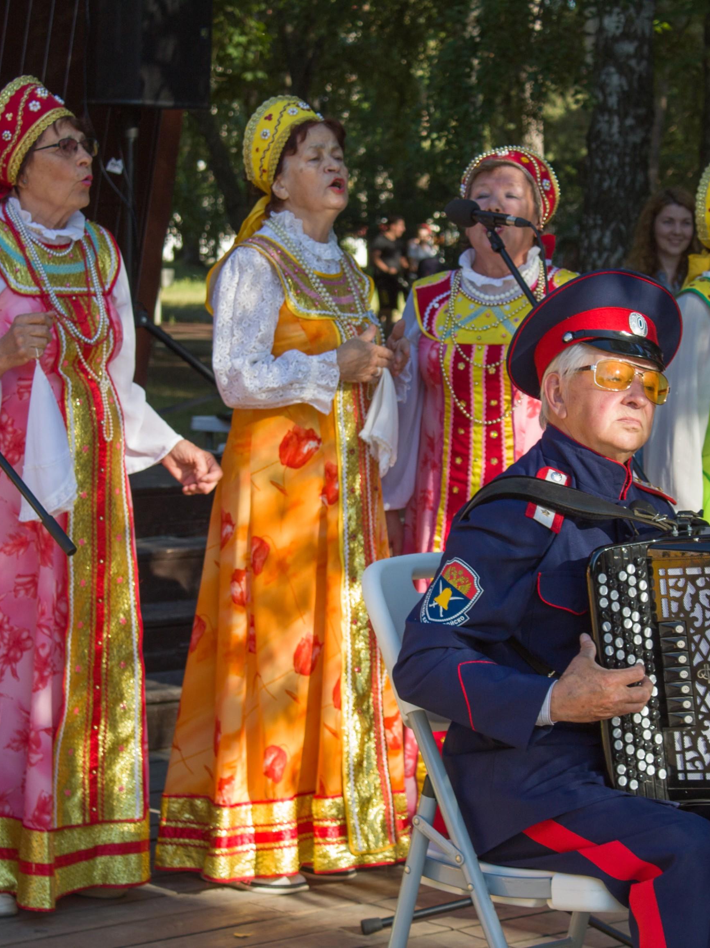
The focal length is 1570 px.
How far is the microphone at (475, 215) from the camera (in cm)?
392.4
